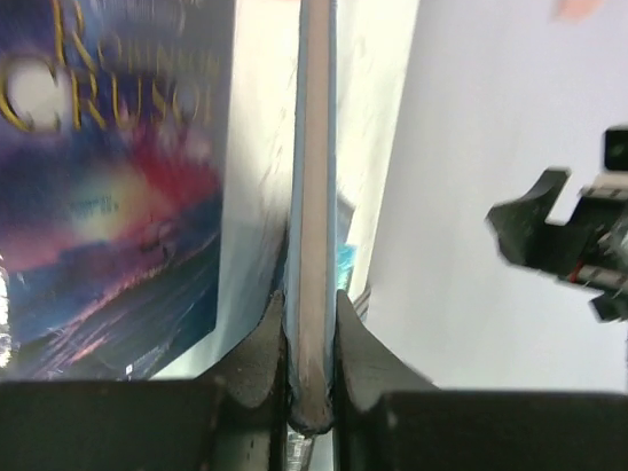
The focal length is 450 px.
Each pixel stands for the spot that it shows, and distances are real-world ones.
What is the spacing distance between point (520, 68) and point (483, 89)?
63mm

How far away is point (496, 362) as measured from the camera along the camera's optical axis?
810 millimetres

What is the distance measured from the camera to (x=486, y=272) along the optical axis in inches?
30.98

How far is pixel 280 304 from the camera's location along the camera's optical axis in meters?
0.130

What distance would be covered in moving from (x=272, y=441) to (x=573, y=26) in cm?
80.3

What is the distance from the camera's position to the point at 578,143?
2.293ft

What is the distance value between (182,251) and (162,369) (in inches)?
3.04

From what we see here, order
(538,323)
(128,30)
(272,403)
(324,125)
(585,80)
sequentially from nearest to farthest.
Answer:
(272,403) → (324,125) → (128,30) → (585,80) → (538,323)

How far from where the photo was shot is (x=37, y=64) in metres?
0.147

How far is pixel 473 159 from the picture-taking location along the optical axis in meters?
0.760

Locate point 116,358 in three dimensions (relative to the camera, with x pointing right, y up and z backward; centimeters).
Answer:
(-9.4, -5.8, -21.3)

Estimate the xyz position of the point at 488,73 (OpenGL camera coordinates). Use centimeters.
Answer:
(28.4, 26.3, -72.7)

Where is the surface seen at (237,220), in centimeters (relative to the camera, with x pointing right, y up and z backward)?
(-5.6, 1.1, -33.1)

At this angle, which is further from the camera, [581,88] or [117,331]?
[581,88]

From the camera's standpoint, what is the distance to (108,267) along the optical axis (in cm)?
19.5

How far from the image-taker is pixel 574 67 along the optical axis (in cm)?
68.2

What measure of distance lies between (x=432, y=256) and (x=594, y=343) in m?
0.302

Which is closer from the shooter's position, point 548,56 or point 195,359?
point 195,359

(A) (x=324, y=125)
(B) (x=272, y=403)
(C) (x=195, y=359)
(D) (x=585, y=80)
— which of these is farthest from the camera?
(D) (x=585, y=80)

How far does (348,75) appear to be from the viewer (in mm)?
488

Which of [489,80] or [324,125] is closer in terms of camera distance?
[324,125]

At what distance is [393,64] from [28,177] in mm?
591

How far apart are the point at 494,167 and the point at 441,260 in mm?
185
